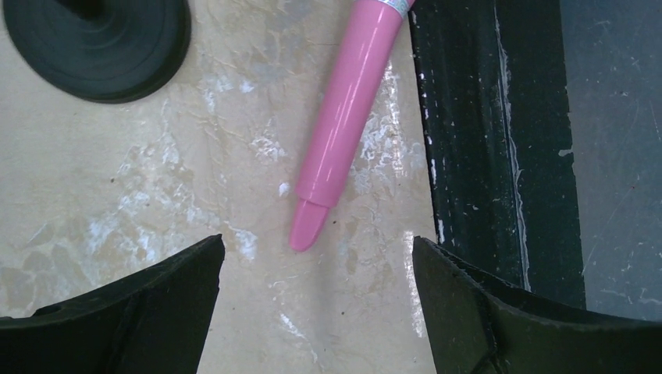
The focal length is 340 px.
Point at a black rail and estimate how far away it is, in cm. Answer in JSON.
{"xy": [468, 117], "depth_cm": 25.0}
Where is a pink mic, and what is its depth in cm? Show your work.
Location: (347, 117)
Opposite edges: (319, 112), (363, 128)
Size in pixels = √((363 - 319)² + (128 - 112)²) = 47 px
Real size ≈ 3.0 cm
Depth = focal length × real size / size in pixels = 340 × 3.0 / 47 = 21.7 cm
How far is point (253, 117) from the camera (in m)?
0.24
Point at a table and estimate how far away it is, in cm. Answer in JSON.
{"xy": [117, 195], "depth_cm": 23.1}
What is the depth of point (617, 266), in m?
0.26
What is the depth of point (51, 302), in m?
0.23
